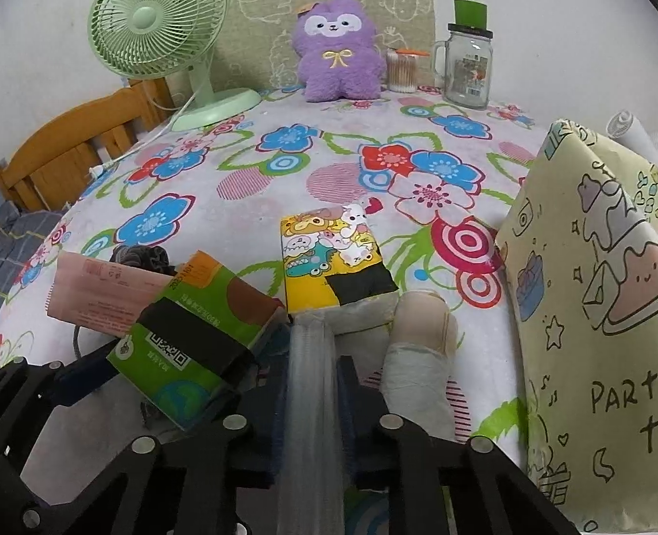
(1) Estimate depth: the point at column 524, row 315. (in centimeters) Don't use digits.
Solution: Twelve centimetres.
(2) What's the camera's distance to the point at column 509, row 109 (centimeters)? Don't use digits.
Solution: Forty centimetres.
(3) How much distance separates the camera from the point at column 252, row 497 (centimeters)? Don't use digits.
Solution: Nine centimetres.
(4) If I'm looking through this camera, how far away is the point at column 118, row 255 (centimeters)? Don't use digits.
Solution: Fifteen centimetres.
(5) Work out how far the point at column 180, row 458 is from the camera's viewpoint. (in centimeters) Don't use digits.
Solution: Six centimetres.
(6) The point at column 511, row 95 is how far from the camera (centimeters)? Don't use digits.
Solution: Forty-six centimetres.
(7) Checking: how far is the point at column 492, row 178 from my camera right now (centimeters)? Don't use digits.
Solution: Twenty-four centimetres.
(8) Distance between the point at column 180, row 458 and the point at column 509, row 109 please
(in centimeters) Don't use digits.
Solution: Sixty-one centimetres.
